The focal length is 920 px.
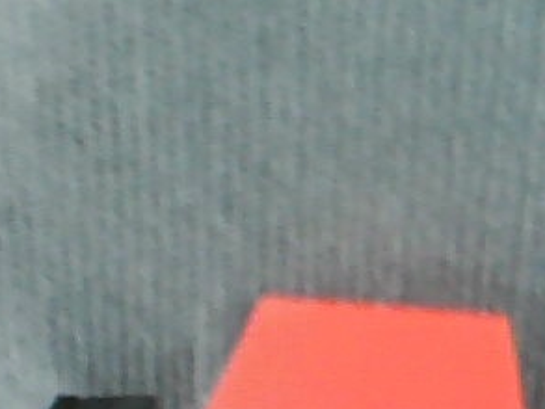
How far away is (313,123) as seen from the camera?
10.7 cm

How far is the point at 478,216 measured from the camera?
107 millimetres

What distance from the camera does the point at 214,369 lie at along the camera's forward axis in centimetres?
12.0

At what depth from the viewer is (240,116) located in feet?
0.355

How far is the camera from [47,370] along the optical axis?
0.123 metres

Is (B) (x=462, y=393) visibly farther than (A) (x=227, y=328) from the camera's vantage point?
No

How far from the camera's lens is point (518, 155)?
0.341 ft

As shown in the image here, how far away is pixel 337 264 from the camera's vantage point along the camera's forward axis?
112 mm

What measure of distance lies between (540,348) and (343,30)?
0.151 ft

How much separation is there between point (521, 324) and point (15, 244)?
63 mm

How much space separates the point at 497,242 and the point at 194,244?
3.7cm

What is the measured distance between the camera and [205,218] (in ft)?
0.371

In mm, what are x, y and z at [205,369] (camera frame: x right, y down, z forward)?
(-8, 21, 120)

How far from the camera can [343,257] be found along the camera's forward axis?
0.366ft

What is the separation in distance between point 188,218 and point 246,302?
13mm

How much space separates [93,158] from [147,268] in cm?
1.5

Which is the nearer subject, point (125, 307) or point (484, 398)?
point (484, 398)

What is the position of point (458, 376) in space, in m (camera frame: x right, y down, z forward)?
(0.020, 0.019, 0.098)

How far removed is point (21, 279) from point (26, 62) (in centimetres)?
2.7

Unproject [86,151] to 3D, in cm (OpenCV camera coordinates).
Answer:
(-2.2, -0.6, 11.3)
